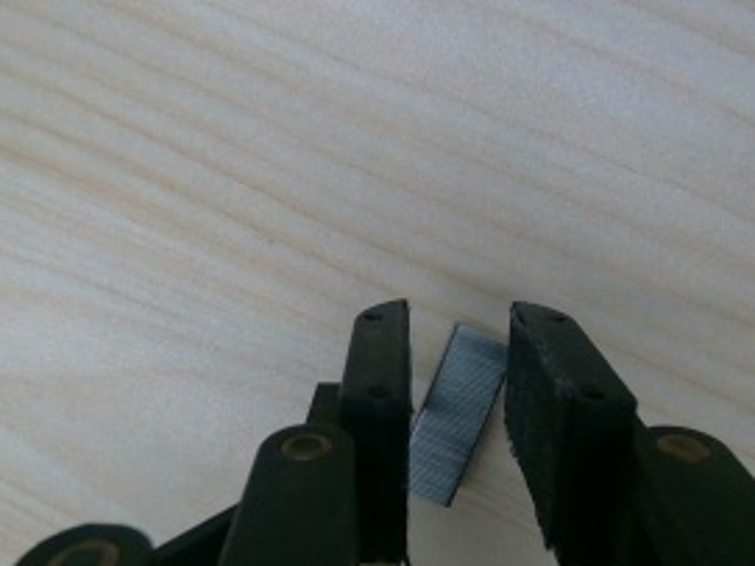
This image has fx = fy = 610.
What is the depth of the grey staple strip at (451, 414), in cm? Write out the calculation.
True span ≈ 1.1 cm
Endpoints: (423, 403), (482, 427)
Span in pixels = √((482 - 423)² + (427 - 403)²) = 64 px
Depth = focal length · true span / span in pixels = 610 · 1.1 / 64 = 10.5 cm
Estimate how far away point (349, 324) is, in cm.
12.7
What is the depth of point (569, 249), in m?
0.123
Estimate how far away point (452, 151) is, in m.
0.123
